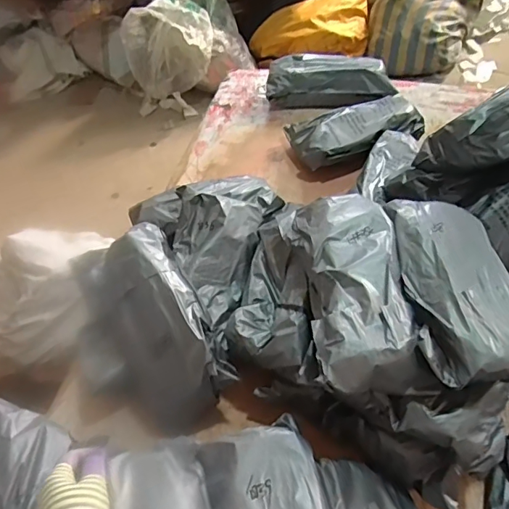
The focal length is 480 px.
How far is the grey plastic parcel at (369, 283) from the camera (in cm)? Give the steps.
Edges: (324, 197), (387, 393)
Real size: about 24.9 cm
Size in the image = sqrt((387 - 324)^2 + (393 - 197)^2) = 206 px
Depth = focal length * real size / size in the image = 480 * 24.9 / 206 = 58.0 cm
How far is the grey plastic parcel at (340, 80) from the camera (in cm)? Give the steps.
Edges: (266, 87), (395, 88)
Real size: about 30.1 cm
Size in the image = sqrt((395 - 266)^2 + (88 - 87)^2) = 129 px
Depth = focal length * real size / size in the image = 480 * 30.1 / 129 = 112.0 cm
